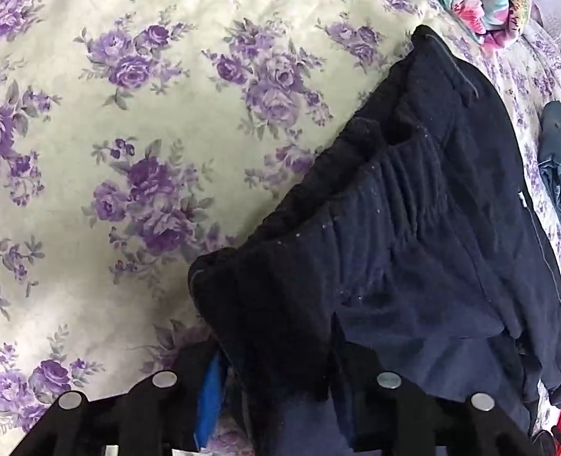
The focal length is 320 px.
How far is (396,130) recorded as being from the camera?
16.5cm

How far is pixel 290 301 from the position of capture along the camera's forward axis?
0.108 m

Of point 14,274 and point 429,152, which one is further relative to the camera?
point 429,152

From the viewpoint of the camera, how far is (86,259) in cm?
10.7

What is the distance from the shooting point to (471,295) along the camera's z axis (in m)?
0.174

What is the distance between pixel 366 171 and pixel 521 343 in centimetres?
24.6

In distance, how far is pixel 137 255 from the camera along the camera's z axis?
0.117 meters

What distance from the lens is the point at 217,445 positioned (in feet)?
0.389

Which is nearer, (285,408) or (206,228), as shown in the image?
(285,408)

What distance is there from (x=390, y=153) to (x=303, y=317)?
0.308 ft

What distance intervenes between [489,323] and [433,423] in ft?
0.570

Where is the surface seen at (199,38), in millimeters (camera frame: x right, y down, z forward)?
(-42, -100, 141)

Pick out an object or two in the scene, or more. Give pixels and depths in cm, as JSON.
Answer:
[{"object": "navy pants", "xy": [408, 239], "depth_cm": 16.0}, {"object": "floral bed sheet", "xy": [73, 161], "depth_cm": 10.8}]

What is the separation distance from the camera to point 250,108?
5.92 inches

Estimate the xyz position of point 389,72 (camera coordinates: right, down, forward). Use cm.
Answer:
(7.8, -11.2, 20.0)

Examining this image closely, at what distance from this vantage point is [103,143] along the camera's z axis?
116 mm

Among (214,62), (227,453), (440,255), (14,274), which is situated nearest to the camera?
(14,274)

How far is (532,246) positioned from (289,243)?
1.026ft
